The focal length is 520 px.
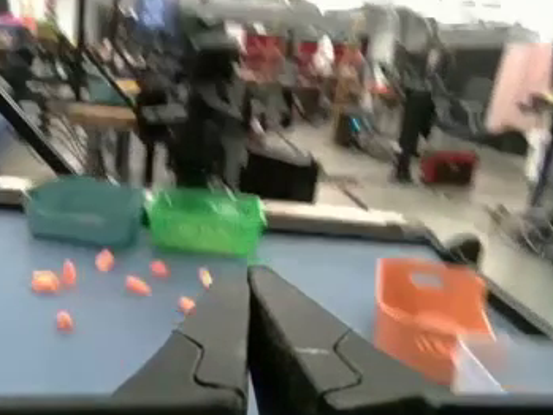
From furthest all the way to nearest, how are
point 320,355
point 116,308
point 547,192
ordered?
1. point 547,192
2. point 116,308
3. point 320,355

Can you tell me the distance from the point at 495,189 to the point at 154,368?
5.45 metres

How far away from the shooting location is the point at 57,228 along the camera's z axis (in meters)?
0.62

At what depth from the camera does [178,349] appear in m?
0.07

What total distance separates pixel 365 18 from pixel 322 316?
204.63 inches

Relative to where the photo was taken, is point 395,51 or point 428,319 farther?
point 395,51

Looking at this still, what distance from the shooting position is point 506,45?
4.84m

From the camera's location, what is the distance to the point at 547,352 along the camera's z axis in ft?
1.37

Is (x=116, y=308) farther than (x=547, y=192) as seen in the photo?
No

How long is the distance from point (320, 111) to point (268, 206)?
4423 millimetres

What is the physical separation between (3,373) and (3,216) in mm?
398

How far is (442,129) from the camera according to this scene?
509.2 centimetres

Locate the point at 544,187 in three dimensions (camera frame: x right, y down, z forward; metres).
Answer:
(1.982, -0.146, 4.227)

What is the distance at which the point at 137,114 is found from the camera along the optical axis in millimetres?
562

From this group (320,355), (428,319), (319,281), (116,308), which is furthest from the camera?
(319,281)

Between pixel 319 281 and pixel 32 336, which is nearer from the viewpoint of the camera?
pixel 32 336

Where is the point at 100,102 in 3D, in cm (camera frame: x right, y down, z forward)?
(-78.4, -47.0, 221.6)

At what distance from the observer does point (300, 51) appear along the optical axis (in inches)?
198.27

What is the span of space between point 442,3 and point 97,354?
16.621 feet

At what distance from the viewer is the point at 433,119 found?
5.08 metres

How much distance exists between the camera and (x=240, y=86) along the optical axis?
593mm

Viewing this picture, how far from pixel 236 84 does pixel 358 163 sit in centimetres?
472.8

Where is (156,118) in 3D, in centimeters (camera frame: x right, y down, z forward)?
(-13.5, -10.0, 56.4)
